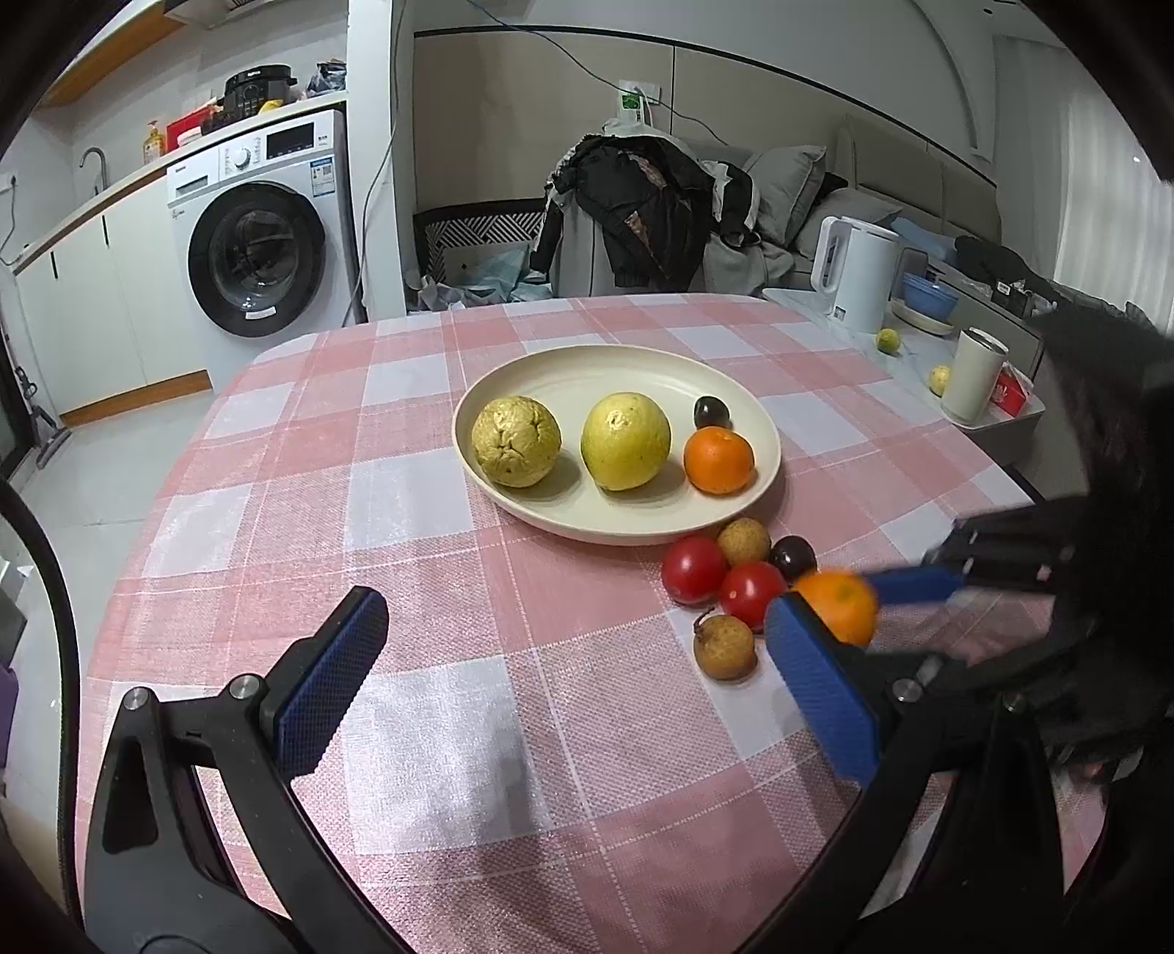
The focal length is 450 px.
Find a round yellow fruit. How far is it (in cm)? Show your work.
Pixel: (625, 439)
Opposite edges: (625, 392), (625, 489)
Size in pixels = 489 - 392 = 97 px
Real size ≈ 5.0 cm
Distance = focal length · real size / size in pixels = 450 · 5.0 / 97 = 23.2 cm
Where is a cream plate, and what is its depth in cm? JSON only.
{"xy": [569, 379], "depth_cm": 33.4}
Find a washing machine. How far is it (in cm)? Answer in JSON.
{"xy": [271, 260], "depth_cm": 113.0}
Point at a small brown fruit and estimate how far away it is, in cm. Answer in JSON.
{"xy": [723, 641], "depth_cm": 15.4}
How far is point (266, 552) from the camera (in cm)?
20.4
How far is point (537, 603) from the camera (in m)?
0.194
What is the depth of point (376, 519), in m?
0.230
